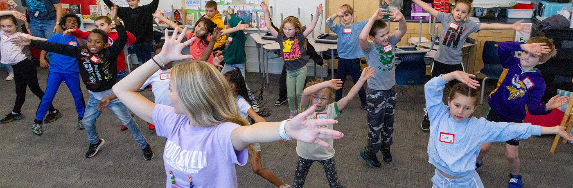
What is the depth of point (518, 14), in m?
5.305
